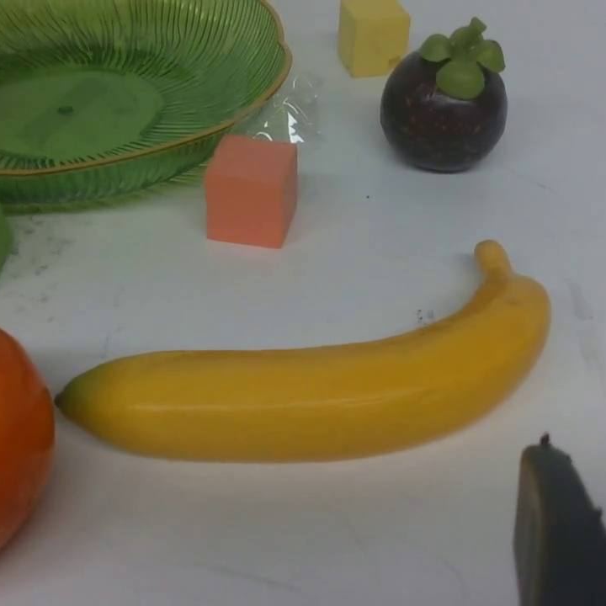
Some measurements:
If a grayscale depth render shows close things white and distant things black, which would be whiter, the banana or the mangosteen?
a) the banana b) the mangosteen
a) the banana
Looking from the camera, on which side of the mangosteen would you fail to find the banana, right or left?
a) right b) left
a) right
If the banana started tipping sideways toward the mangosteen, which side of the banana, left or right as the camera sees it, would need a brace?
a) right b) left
a) right
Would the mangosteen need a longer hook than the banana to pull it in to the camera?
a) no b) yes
b) yes
